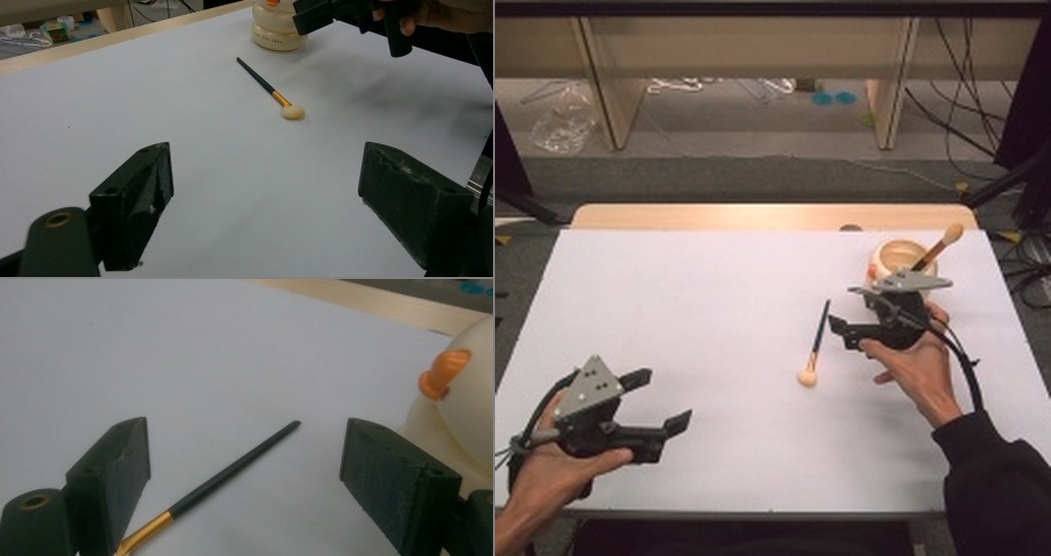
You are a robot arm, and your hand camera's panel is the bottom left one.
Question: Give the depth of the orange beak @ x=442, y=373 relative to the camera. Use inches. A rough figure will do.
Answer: I'd say 5 in.

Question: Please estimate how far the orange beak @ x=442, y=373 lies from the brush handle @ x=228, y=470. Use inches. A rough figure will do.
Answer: Close to 5 in.

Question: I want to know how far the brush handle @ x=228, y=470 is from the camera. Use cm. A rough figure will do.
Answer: 19 cm from the camera.

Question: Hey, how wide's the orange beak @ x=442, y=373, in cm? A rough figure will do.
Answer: It measures about 1 cm.

